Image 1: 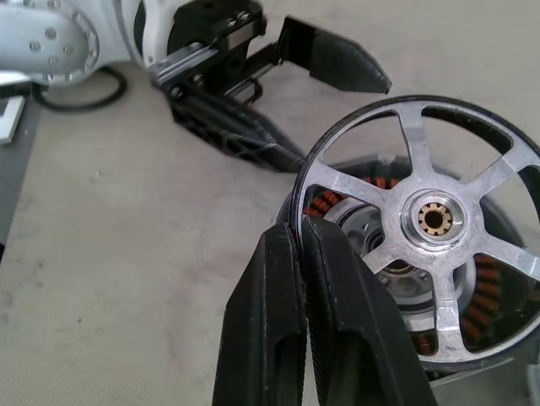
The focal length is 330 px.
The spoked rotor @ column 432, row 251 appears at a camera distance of 90 mm.
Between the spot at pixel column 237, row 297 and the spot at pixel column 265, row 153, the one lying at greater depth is the spot at pixel column 265, row 153.
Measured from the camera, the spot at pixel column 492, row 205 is 97 mm away.
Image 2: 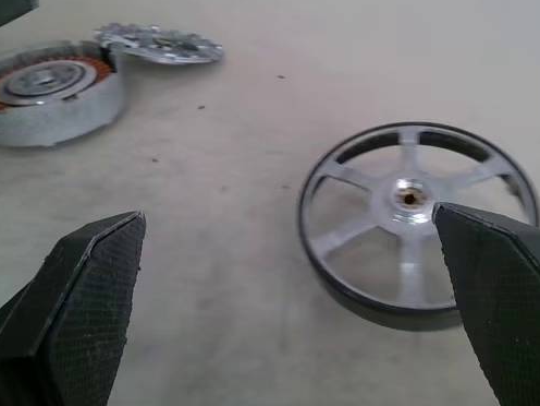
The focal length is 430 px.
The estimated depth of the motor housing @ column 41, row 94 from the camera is 242 mm.
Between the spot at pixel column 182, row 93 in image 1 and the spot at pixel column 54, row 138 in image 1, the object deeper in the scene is the spot at pixel column 54, row 138 in image 1.
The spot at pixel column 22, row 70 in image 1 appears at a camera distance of 197 mm.
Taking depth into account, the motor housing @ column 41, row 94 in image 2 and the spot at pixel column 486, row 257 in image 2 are 248 mm apart.
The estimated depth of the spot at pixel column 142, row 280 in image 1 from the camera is 158 mm.
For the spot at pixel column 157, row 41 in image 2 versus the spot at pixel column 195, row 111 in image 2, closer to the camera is the spot at pixel column 195, row 111 in image 2.
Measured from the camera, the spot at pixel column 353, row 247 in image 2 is 166 mm away.
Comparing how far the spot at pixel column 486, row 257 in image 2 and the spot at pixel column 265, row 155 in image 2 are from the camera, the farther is the spot at pixel column 265, row 155 in image 2.
